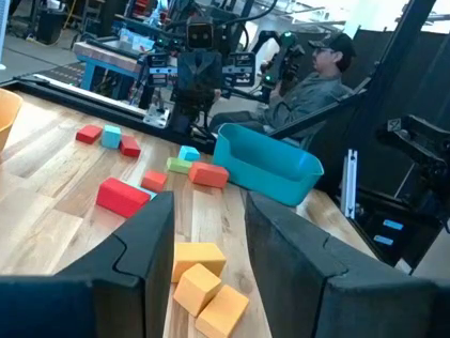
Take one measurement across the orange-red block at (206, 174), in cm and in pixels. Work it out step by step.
Real size ≈ 6.8 cm
Endpoints: (189, 171), (227, 178)
Apparent size = sqrt((227 - 189)^2 + (178 - 171)^2) = 39 px
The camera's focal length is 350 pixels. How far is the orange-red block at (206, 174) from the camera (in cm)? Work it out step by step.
Distance = focal length * real size / apparent size = 350 * 6.8 / 39 = 61.0 cm
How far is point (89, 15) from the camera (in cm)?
468.9
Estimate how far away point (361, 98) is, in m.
0.73
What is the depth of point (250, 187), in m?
0.63
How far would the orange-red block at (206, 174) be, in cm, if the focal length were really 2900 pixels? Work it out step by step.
Distance = focal length * real size / apparent size = 2900 * 6.8 / 39 = 505.6 cm
